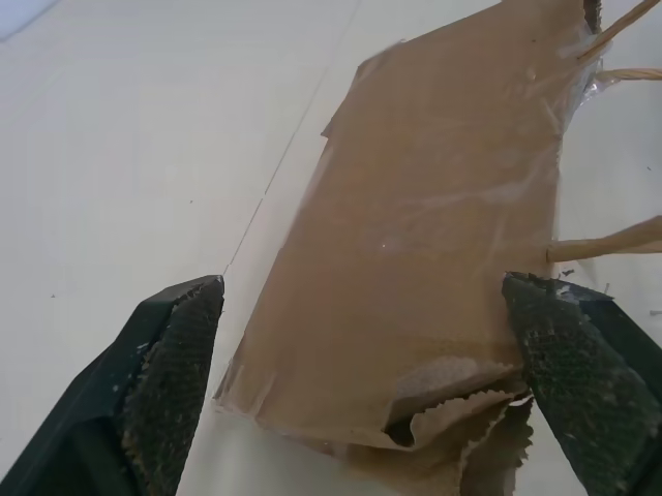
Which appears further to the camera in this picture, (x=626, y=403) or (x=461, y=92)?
(x=461, y=92)

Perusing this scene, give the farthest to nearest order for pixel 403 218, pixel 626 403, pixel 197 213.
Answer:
pixel 197 213
pixel 403 218
pixel 626 403

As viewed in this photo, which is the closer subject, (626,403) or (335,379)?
(626,403)

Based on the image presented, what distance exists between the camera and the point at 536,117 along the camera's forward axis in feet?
0.444

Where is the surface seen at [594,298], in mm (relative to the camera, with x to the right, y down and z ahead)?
(50, 9, 77)

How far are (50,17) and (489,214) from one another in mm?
632

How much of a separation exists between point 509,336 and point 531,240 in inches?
1.25

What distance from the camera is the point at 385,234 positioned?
0.133m

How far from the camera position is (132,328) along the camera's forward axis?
7.2 centimetres

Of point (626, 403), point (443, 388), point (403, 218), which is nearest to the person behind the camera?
point (626, 403)

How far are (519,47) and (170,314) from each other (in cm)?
15.5

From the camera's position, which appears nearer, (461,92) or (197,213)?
(461,92)

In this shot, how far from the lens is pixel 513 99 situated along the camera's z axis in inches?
5.61

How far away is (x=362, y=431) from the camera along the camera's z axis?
9.5 centimetres

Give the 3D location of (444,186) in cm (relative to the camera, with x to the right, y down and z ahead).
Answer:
(3.7, -2.1, 13.4)

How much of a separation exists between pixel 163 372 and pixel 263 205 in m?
0.215

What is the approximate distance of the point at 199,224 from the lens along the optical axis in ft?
0.902

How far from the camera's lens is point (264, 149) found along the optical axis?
0.309m

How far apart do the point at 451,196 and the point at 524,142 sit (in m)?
0.031

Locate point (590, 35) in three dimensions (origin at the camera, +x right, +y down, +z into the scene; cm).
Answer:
(9.5, -8.0, 14.9)

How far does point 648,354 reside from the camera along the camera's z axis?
64 millimetres

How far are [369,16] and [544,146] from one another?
33.7 cm

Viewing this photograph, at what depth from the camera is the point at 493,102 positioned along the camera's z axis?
14.6 centimetres
